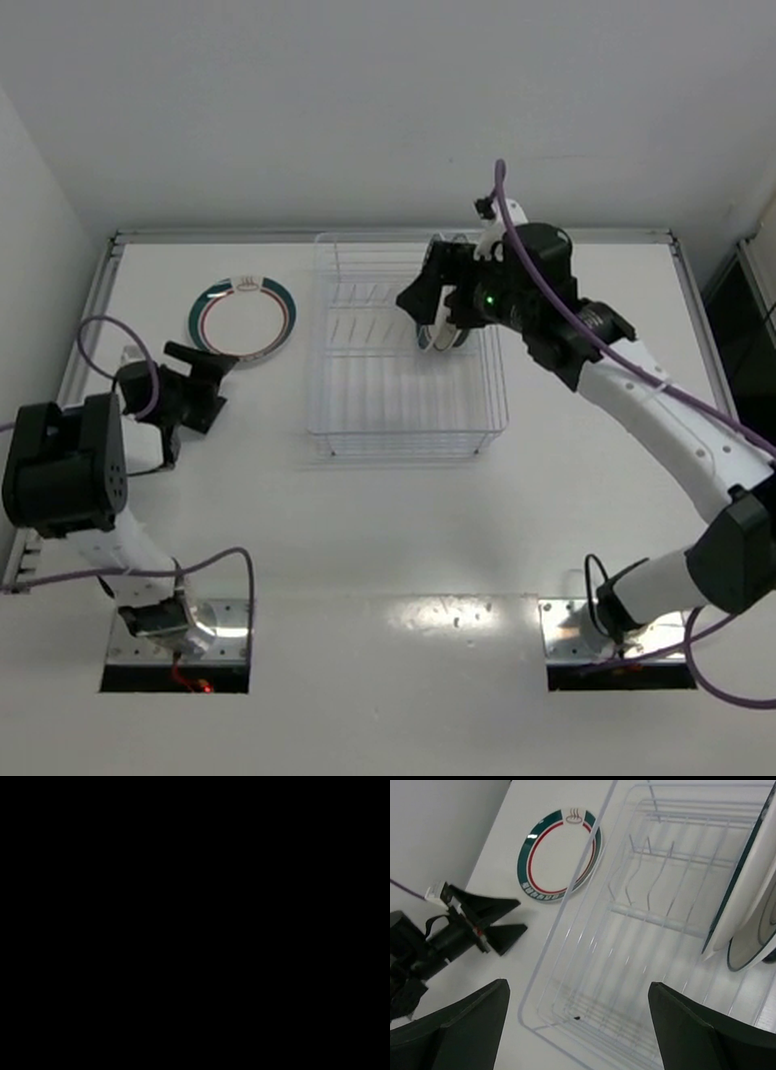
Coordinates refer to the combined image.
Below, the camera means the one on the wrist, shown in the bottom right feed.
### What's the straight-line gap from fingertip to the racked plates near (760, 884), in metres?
0.198

